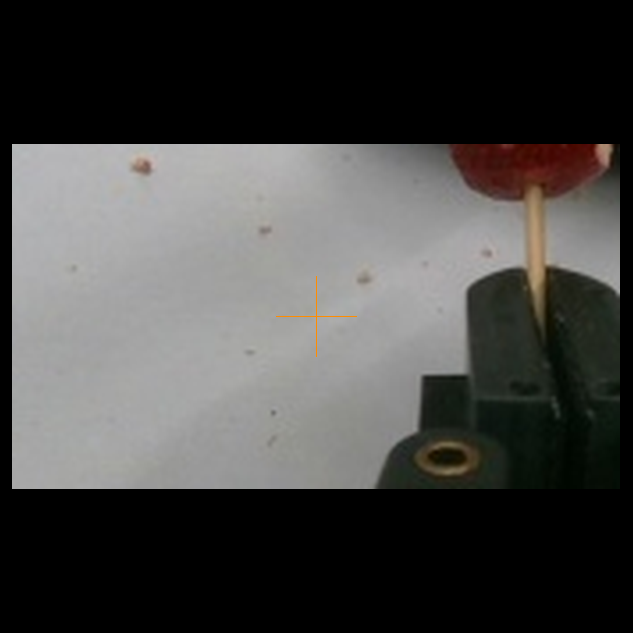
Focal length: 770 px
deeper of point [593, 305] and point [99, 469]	point [99, 469]
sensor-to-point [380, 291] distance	15.6 cm
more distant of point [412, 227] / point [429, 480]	point [412, 227]
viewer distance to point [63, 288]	15.8 cm
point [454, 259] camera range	16.0 cm
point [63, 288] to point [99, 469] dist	3.9 cm
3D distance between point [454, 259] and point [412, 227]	1.2 cm
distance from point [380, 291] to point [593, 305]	7.0 cm
